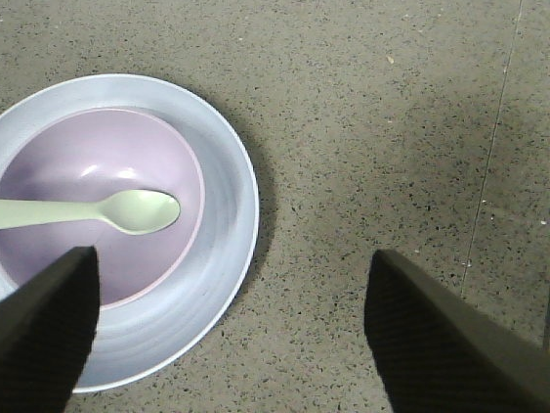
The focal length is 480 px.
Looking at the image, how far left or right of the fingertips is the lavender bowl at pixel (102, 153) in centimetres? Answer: left 9.7
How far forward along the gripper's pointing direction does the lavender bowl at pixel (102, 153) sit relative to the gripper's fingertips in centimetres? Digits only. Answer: 23.5
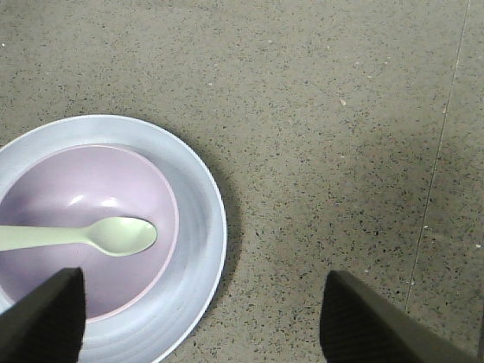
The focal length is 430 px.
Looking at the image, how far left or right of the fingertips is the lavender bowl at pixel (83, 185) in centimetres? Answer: left 10.1
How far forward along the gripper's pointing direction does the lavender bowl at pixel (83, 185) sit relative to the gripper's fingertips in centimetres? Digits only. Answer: 23.5
